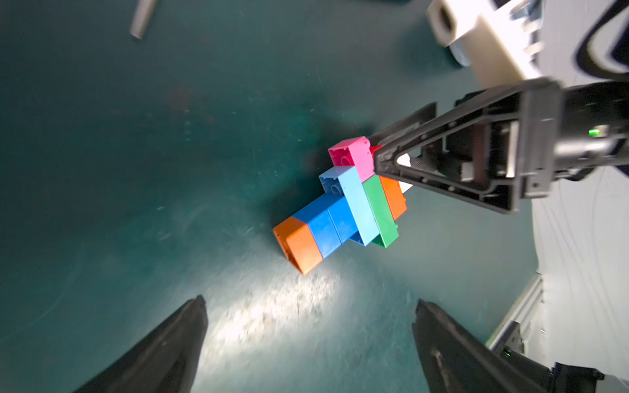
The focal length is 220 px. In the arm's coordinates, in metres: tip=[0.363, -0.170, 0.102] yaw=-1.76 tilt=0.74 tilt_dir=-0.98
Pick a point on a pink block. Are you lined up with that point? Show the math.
Pink block: at (350, 153)
Going straight down, the gripper lands at: (250, 263)
Offset right in the image ≈ 0.073 m
Offset up in the image ≈ 0.082 m
Image right, in the arm's axes = (cos(yaw), sin(yaw)) = (cos(-1.76), sin(-1.76)) = (-0.188, -0.982)
Image up, in the arm's axes = (-sin(yaw), cos(yaw)) = (0.982, -0.188)
Move = offset right × image right + offset up × image up = 0.073 × (-0.188, -0.982) + 0.082 × (0.982, -0.188) = (0.067, -0.087) m
Goal = tip + move = (0.363, -0.170) + (0.067, -0.087) = (0.430, -0.257) m
Length of the move = √(0.067² + (-0.087)²) = 0.110 m
Lined up (within 0.02 m)? 0.110 ≥ 0.02, so no
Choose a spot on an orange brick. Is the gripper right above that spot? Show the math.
Orange brick: at (293, 233)
Going straight down, the gripper lands at: (250, 263)
Offset right in the image ≈ 0.024 m
Offset up in the image ≈ 0.024 m
Image right, in the arm's axes = (cos(yaw), sin(yaw)) = (cos(-1.76), sin(-1.76)) = (-0.188, -0.982)
Image up, in the arm's axes = (-sin(yaw), cos(yaw)) = (0.982, -0.188)
Move = offset right × image right + offset up × image up = 0.024 × (-0.188, -0.982) + 0.024 × (0.982, -0.188) = (0.019, -0.028) m
Goal = tip + move = (0.363, -0.170) + (0.019, -0.028) = (0.382, -0.198) m
Length of the move = √(0.019² + (-0.028)²) = 0.034 m
Lined up (within 0.02 m)? 0.034 ≥ 0.02, so no
